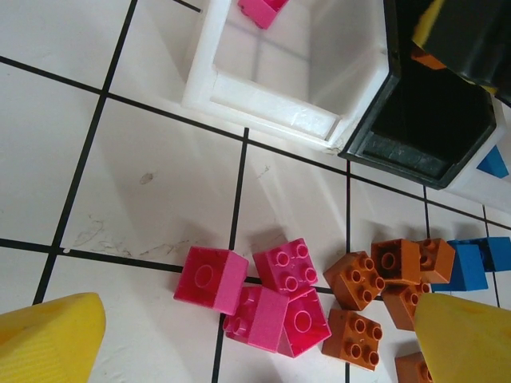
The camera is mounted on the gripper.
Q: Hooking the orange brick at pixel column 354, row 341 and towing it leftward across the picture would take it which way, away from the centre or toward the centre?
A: toward the centre
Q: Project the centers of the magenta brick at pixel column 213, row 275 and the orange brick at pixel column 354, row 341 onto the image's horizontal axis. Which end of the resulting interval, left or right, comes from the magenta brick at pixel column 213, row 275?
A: left
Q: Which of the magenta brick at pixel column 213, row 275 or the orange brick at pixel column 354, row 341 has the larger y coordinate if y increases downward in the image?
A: the orange brick
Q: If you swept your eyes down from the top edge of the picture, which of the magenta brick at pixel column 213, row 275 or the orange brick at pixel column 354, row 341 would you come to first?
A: the magenta brick
